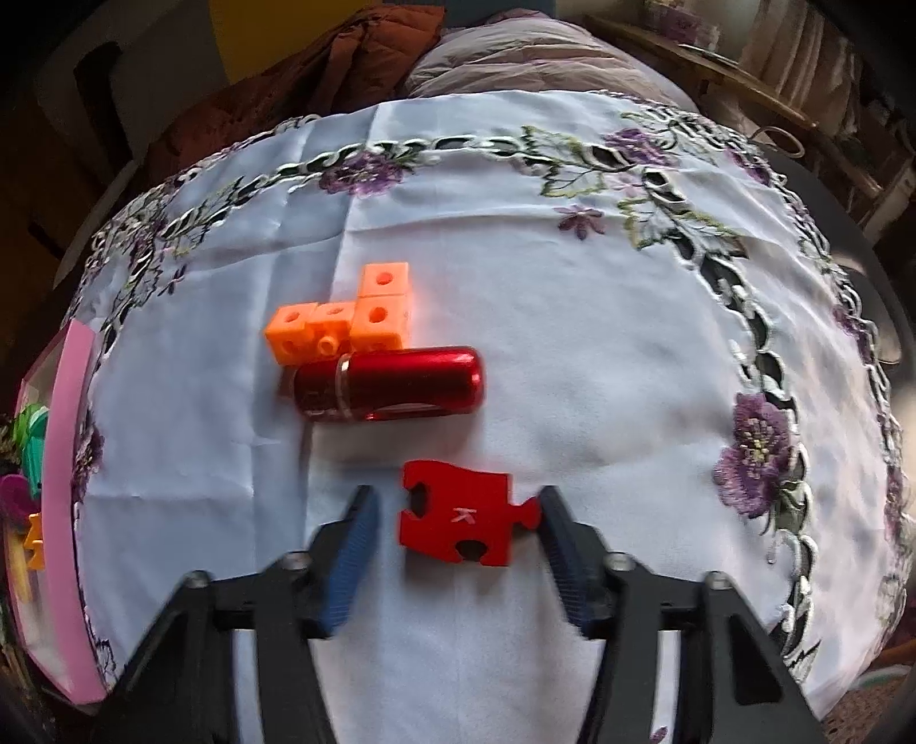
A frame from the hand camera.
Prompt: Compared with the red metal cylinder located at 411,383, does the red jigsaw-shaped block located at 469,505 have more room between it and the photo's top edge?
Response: yes

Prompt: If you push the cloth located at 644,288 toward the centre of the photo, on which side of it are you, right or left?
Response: right

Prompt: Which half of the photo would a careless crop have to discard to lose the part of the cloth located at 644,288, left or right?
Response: right

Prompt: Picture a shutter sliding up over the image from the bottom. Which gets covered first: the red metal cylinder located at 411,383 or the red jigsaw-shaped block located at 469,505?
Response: the red jigsaw-shaped block

